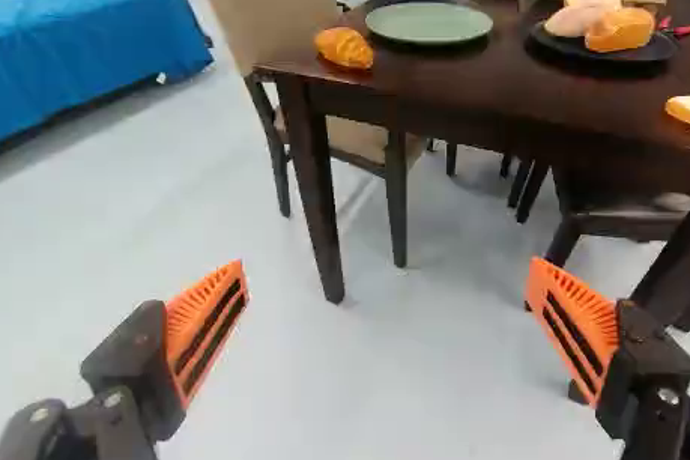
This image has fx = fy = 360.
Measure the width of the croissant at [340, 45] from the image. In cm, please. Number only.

9.3

